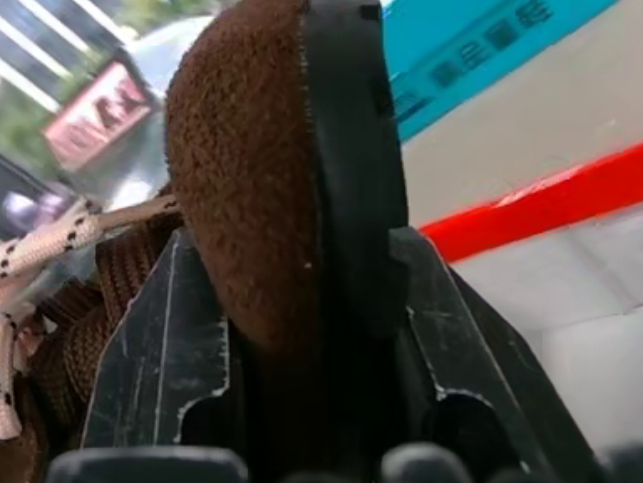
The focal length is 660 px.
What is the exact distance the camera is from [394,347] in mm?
69

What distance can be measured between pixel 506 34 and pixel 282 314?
1.293ft

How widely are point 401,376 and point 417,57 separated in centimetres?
38.6

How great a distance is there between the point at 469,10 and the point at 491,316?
1.214ft

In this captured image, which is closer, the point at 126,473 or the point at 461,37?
the point at 126,473

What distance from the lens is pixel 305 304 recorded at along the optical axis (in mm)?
66

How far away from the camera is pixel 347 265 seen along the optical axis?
6.6 centimetres

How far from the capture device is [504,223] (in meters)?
0.230

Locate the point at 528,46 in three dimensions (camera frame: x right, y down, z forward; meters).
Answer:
(0.127, -0.122, 0.424)

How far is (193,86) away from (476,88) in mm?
405

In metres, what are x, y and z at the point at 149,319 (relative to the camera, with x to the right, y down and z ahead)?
(-0.017, 0.008, 0.066)

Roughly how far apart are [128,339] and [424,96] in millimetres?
409

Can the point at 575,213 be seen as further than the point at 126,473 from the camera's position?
Yes

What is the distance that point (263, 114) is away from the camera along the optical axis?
0.213 feet

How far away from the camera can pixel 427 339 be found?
67 millimetres

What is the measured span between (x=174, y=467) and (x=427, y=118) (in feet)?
1.398

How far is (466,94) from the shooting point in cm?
45.0

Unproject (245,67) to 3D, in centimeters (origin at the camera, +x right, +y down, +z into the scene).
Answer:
(-0.8, -1.8, 6.6)

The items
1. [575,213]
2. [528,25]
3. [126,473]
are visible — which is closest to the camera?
[126,473]

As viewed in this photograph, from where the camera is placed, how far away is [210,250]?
67mm

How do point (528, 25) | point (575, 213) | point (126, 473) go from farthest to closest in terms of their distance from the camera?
point (528, 25) → point (575, 213) → point (126, 473)

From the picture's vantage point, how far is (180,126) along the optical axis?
0.223 ft

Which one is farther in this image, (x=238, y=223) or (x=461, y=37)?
(x=461, y=37)
